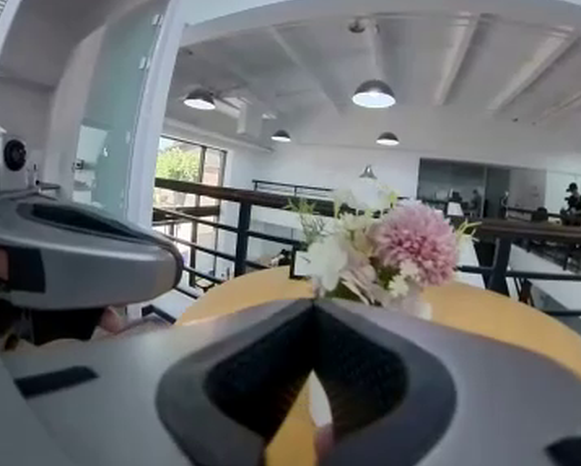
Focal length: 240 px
What is the distance between the camera and point column 254, row 290?
a) 43 cm
b) 70 cm
Answer: b
What is the distance between the camera and point column 340, row 8?
a) 49 cm
b) 97 cm
c) 25 cm
Answer: b
What is the distance between the camera and point column 518, row 326?
a) 18 cm
b) 11 cm
c) 50 cm
d) 30 cm
Answer: c
What is the distance between the camera and point column 108, row 290?
a) 9 cm
b) 5 cm
Answer: a
What is the distance between the camera and point column 518, row 328?
a) 49 cm
b) 25 cm
c) 13 cm
Answer: a
What is the distance between the camera and point column 122, row 149?
a) 137 cm
b) 227 cm
Answer: a
